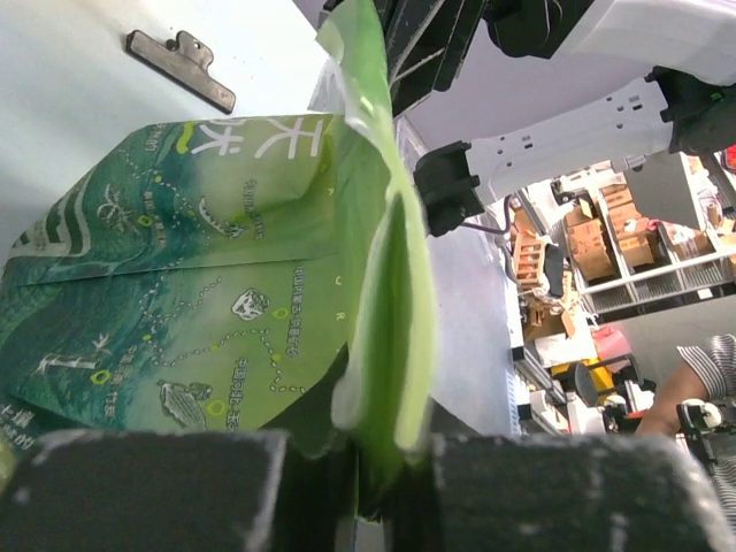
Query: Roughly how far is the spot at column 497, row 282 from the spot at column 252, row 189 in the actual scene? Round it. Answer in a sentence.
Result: The straight-line distance between the spot at column 497, row 282 and the spot at column 252, row 189 is 82 centimetres.
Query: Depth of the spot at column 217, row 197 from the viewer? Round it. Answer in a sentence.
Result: From the lens, the spot at column 217, row 197 is about 19 centimetres away.
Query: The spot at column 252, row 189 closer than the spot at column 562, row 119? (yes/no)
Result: Yes
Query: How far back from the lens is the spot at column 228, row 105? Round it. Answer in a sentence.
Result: The image puts the spot at column 228, row 105 at a depth of 43 centimetres.
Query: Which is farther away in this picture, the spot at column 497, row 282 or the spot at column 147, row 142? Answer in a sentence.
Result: Between the spot at column 497, row 282 and the spot at column 147, row 142, the one lying at greater depth is the spot at column 497, row 282.
